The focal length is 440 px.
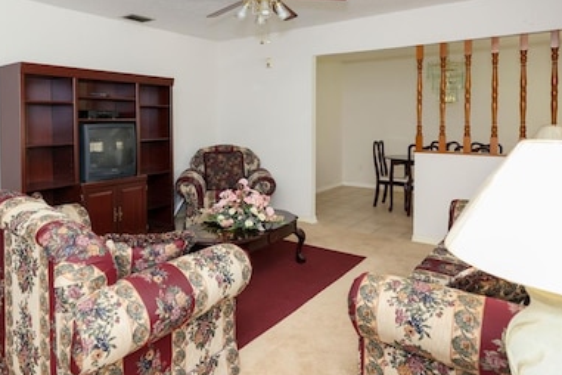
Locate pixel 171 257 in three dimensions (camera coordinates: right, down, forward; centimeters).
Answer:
(-52, 33, 204)

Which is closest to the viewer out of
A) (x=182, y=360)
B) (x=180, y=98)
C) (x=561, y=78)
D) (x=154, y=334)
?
(x=154, y=334)

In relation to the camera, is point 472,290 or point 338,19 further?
point 338,19

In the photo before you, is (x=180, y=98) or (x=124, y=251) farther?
(x=180, y=98)

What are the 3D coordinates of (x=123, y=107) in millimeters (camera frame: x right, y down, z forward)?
(-1851, -940, 4895)

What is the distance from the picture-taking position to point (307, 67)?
5633 millimetres

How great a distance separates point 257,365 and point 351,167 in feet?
22.5

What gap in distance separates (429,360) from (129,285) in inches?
45.9

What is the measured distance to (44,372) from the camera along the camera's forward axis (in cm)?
160

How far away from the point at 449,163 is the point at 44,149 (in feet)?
13.7

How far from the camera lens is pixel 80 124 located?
4076mm

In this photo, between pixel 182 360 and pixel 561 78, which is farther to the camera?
pixel 561 78

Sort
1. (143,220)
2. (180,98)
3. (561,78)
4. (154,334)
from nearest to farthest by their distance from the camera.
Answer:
(154,334)
(143,220)
(180,98)
(561,78)

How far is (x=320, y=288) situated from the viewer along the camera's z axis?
11.9 ft

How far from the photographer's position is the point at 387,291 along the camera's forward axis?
173cm

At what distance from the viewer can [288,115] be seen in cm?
587

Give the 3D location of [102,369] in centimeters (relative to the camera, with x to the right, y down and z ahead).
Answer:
(-68, 68, 161)

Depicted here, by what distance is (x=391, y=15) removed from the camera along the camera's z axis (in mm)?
5033

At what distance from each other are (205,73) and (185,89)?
519 millimetres

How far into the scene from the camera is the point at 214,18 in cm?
494

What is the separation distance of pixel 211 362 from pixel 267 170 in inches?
159

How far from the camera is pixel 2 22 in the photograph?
12.1 feet

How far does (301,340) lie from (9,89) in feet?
10.5
